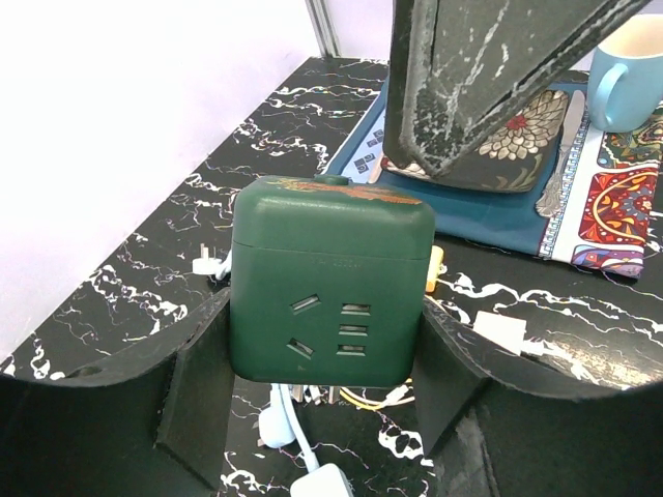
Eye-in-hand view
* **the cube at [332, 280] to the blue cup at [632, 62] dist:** 18.5 inches
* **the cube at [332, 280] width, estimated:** 2.1 inches
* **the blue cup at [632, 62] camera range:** 16.0 inches
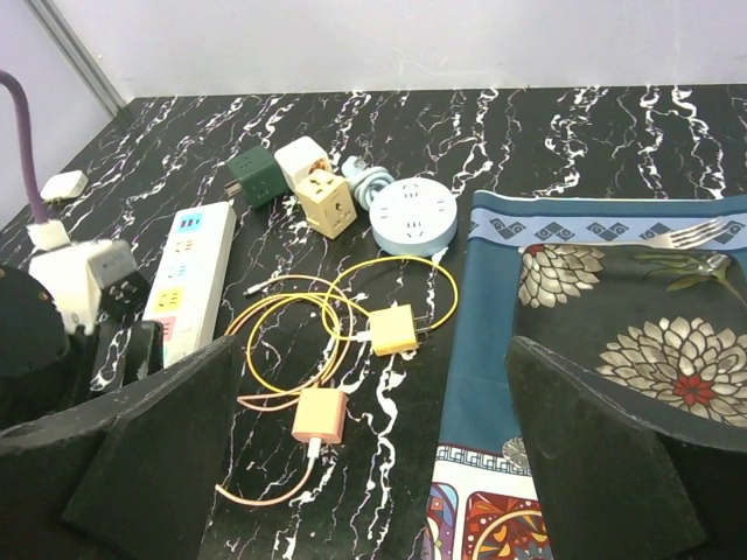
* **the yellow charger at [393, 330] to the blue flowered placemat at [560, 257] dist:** 7.3 inches
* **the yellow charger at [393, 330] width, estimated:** 1.7 inches
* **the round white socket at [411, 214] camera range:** 20.6 inches
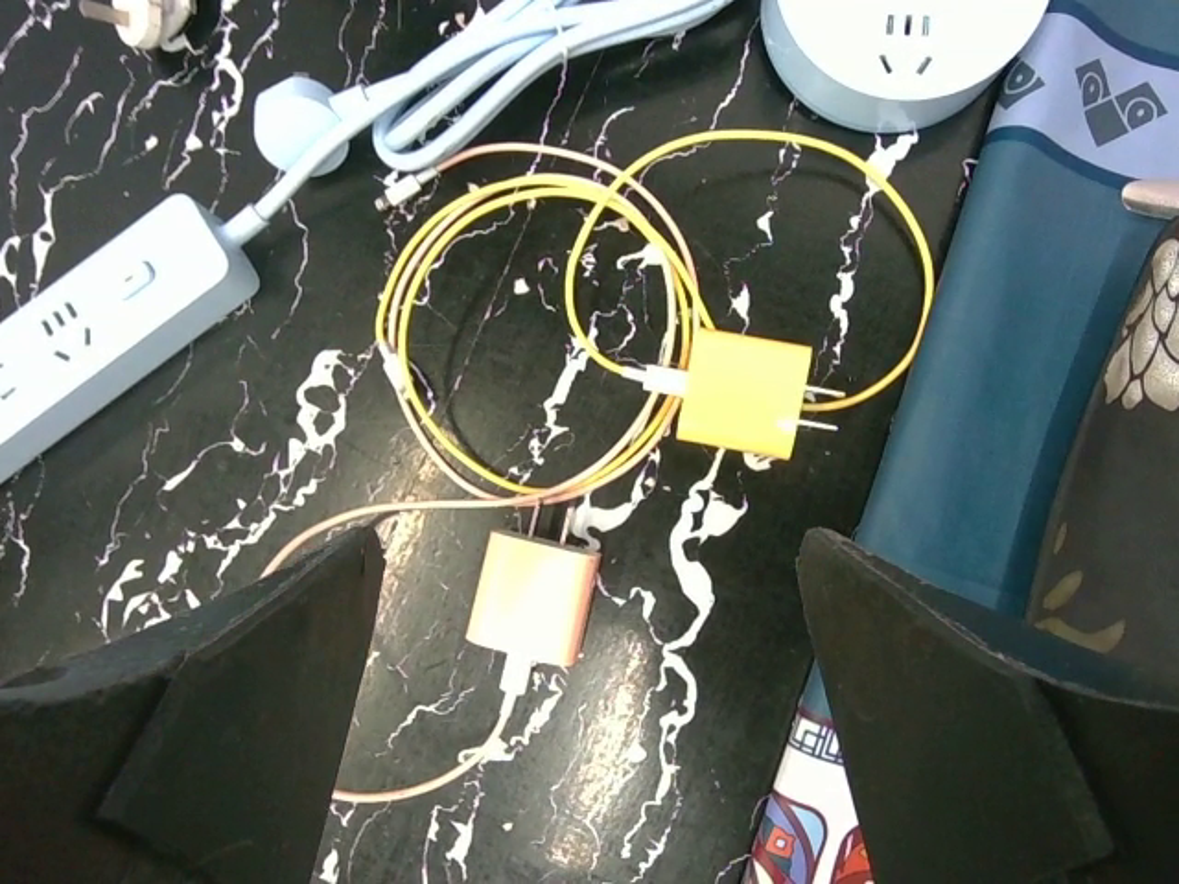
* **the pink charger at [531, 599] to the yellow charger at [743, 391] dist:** 4.2 inches
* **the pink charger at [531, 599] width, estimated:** 1.6 inches
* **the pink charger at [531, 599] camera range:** 10.4 inches
